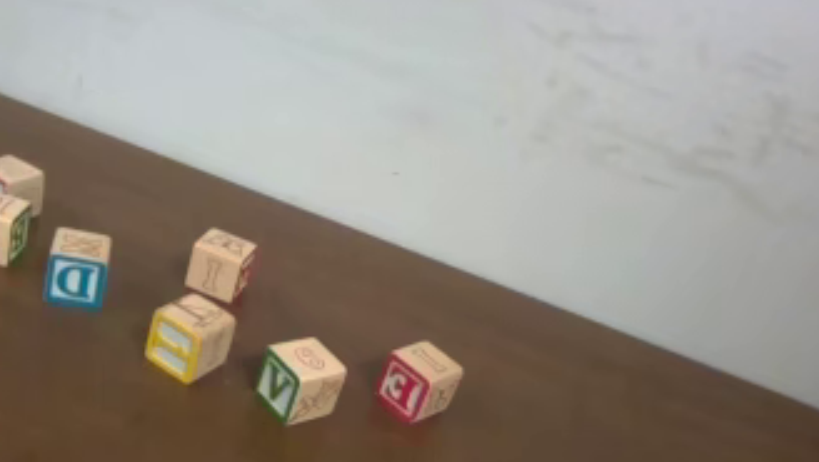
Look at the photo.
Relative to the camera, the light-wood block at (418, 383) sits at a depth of 42.4 cm.
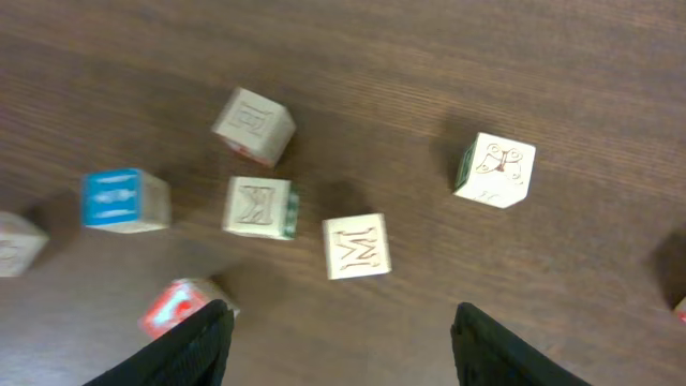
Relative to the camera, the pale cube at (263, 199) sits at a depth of 18.6 cm.
